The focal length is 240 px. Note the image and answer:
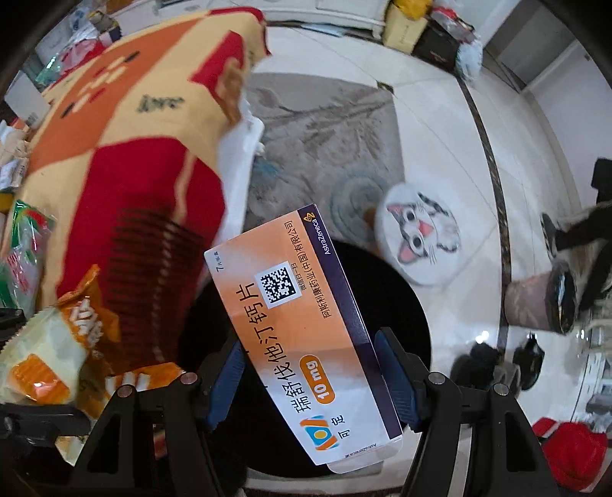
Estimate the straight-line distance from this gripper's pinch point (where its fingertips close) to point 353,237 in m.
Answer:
0.569

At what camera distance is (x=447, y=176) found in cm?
75.2

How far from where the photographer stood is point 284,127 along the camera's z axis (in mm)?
697

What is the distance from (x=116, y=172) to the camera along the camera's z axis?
0.458 ft

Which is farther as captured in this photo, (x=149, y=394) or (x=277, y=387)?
(x=277, y=387)

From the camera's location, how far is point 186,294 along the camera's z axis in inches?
8.59

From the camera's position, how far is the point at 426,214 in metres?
0.527

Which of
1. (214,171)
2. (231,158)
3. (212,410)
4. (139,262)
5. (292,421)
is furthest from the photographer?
(231,158)

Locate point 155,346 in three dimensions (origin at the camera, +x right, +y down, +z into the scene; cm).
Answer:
(-13.4, 6.6, 16.8)

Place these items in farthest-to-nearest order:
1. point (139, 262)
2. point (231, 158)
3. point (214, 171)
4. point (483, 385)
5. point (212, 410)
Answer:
point (483, 385)
point (231, 158)
point (214, 171)
point (139, 262)
point (212, 410)

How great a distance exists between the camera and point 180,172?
0.174 metres

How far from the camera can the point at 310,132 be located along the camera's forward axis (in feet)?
2.312

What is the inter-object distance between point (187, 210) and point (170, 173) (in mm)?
39

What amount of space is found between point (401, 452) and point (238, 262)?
901mm

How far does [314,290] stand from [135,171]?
0.586 feet

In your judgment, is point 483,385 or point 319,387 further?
point 483,385

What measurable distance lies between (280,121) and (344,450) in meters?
0.871

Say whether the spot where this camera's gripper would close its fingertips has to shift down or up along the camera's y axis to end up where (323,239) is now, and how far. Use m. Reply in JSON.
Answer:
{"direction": "up", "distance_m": 0.049}

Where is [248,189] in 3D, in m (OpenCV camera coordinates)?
(-0.176, -0.242, 0.652)

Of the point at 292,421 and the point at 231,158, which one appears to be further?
the point at 231,158

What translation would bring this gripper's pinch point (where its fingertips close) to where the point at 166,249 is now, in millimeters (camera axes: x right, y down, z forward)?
(-123, -56, 46)

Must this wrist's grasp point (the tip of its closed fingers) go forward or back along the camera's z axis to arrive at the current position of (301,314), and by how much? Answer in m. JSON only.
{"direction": "back", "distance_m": 0.042}

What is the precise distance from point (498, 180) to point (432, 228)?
0.755 metres

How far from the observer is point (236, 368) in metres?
0.088

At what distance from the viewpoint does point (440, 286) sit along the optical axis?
684 mm

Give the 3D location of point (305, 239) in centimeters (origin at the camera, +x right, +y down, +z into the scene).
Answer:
(-0.1, -1.2, 8.7)

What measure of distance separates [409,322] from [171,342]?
22.0 centimetres
